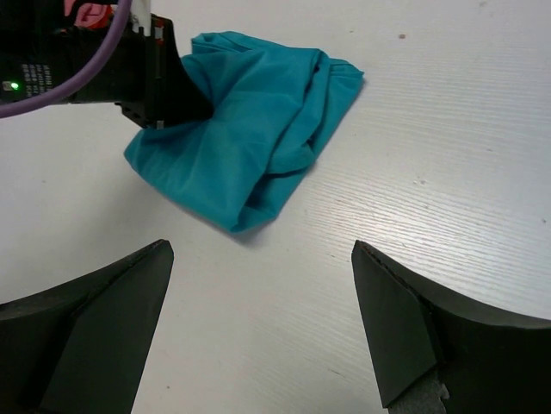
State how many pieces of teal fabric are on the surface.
One
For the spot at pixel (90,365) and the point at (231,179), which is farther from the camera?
The point at (231,179).
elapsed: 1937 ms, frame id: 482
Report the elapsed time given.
1937 ms
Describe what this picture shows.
A folded teal cloth lies on a pale surface, with a black robotic device touching it from the upper left and two dark gripper fingers in the lower corners.
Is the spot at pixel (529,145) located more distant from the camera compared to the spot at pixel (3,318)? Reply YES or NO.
YES.
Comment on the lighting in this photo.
The scene is brightly lit, with a soft sheen on the pale surface toward the right.
